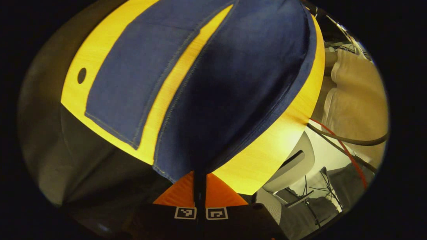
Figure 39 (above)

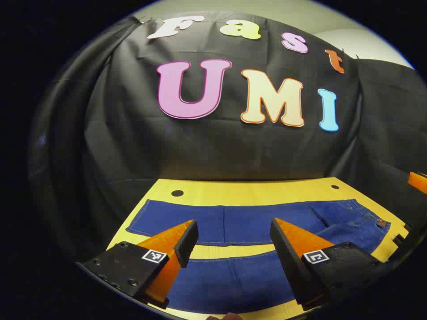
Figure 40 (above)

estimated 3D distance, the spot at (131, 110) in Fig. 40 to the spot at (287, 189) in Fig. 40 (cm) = 84.1
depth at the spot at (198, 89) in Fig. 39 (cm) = 16.2
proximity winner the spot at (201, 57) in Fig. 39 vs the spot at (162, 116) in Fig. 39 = spot at (201, 57) in Fig. 39
